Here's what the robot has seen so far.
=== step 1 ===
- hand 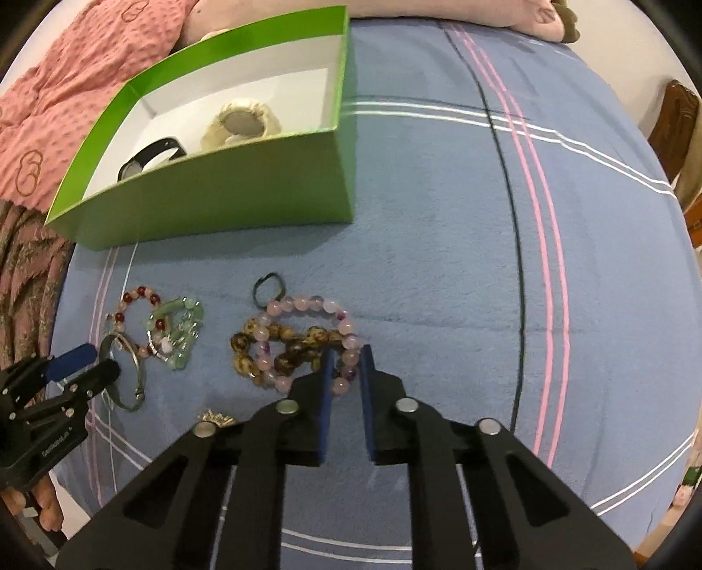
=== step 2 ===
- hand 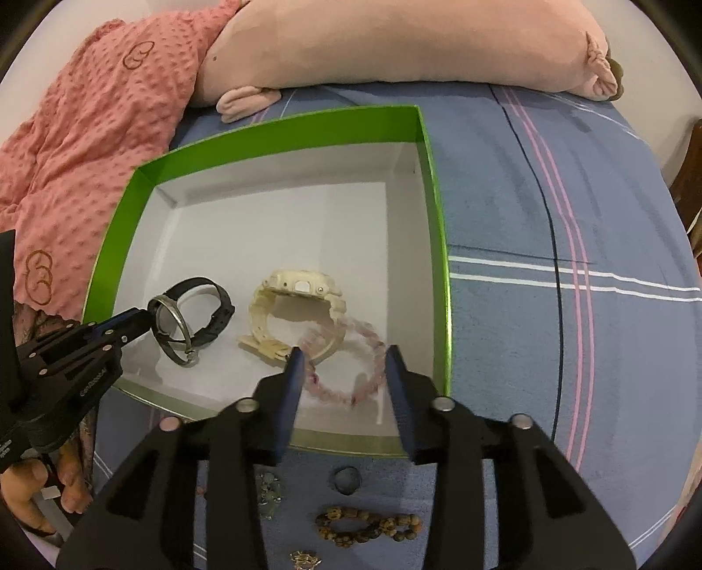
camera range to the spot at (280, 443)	6.7 cm
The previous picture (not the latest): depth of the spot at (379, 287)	14.5 cm
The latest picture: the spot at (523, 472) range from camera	4.5 cm
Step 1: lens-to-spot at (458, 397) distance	12.4 cm
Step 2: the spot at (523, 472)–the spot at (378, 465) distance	12.9 cm
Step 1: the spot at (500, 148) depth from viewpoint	16.3 cm
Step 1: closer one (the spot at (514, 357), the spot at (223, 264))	The spot at (514, 357)
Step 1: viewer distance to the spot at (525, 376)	12.1 cm
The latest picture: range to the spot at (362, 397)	16.6 cm
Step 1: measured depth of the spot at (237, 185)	11.9 cm
